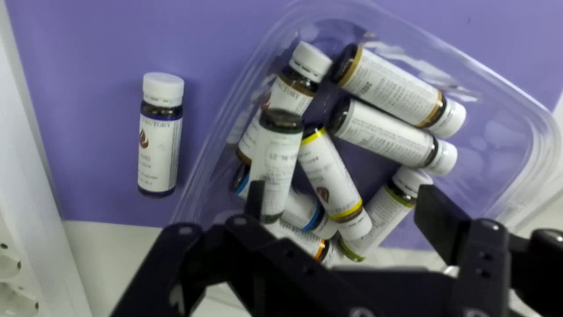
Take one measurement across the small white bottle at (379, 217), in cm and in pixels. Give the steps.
Physical span ≈ 8.0 cm
Edges: (345, 255), (421, 171)
Span in pixels = √((421 − 345)² + (255 − 171)²) = 113 px
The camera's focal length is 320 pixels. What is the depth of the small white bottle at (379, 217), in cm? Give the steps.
Depth = focal length × physical span / span in pixels = 320 × 8.0 / 113 = 22.7 cm
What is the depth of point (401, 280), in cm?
9.2
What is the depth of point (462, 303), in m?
0.073
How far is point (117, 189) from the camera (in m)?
0.235
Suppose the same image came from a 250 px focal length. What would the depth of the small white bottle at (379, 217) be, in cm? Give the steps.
Depth = focal length × physical span / span in pixels = 250 × 8.0 / 113 = 17.7 cm
